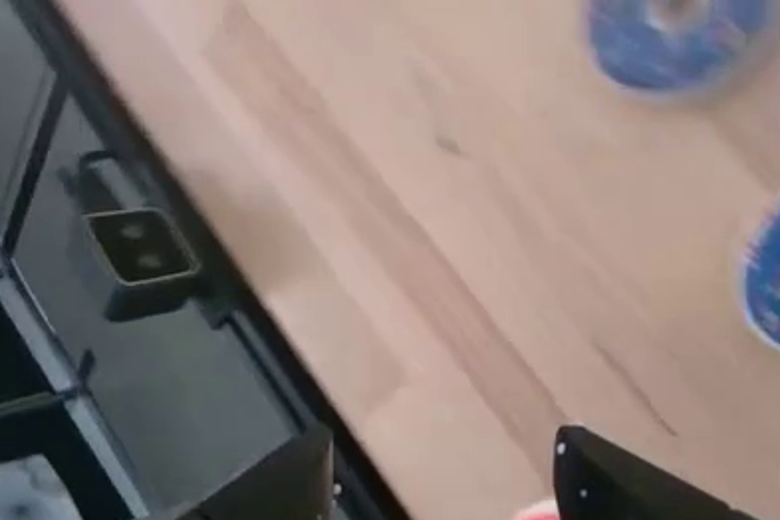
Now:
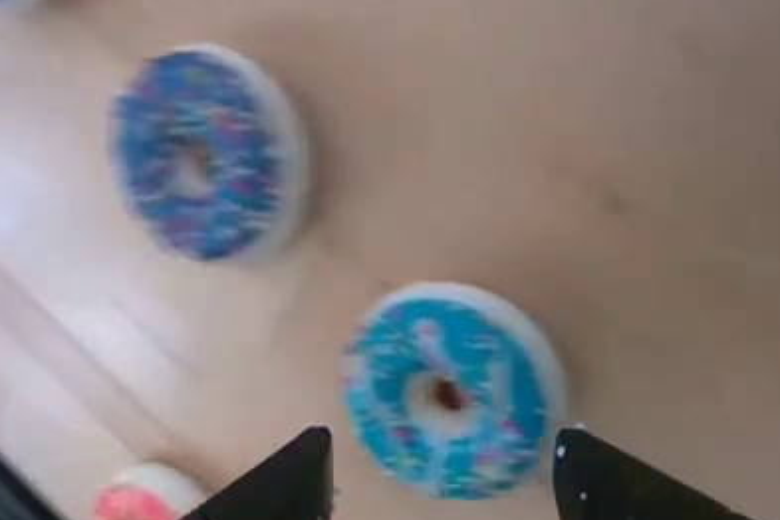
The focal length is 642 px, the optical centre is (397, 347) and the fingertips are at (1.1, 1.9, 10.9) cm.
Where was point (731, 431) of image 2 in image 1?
out of view
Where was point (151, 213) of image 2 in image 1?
[772, 307]
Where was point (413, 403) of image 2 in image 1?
out of view
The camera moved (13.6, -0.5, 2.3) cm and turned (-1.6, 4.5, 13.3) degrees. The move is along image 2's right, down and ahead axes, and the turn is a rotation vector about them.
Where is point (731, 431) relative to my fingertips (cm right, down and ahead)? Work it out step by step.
In image 1: out of view, so can't triangulate
Depth ~ 12.2 cm
Right of the camera = (x - centre x) * depth / focal length = (731 - 397) * 12.2 / 642 = 6.3 cm
Down from the camera = (y - centre y) * depth / focal length = (431 - 347) * 12.2 / 642 = 1.6 cm
From the fingertips = (right, down, depth) - fingertips = (6.3, 1.6, 12.2) - (1.1, 1.9, 10.9) = (5.2, -0.3, 1.3) cm
Is that point where the fingertips would close? no
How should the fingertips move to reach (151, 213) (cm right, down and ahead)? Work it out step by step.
In image 1: (772, 307)
Lens distortion: small
Corrected for the turn = (772, 307) rotated by (1.6, -4.5, -13.3) degrees = (689, 215)
Disparity in x = 689 - 151 = 538 px
Pixels from centre = 689 - 397 = 292 px
Depth = (focal length * move right - pixels from centre * move ahead) / disparity = (642 * 13.6 - 292 * 2.3) / 538 = (8731.2 - 671.6) / 538 = 8059.6 / 538 = 15.0 cm
Right of the camera = (x - centre x) * depth / focal length = (151 - 397) * 15.0 / 642 = -5.7 cm
Down from the camera = (y - centre y) * depth / focal length = (213 - 347) * 15.0 / 642 = -3.1 cm
From the fingertips = (right, down, depth) - fingertips = (-5.7, -3.1, 15.0) - (1.1, 1.9, 10.9) = (-6.8, -5.0, 4.1) cm
Is that point where the fingertips would close? no
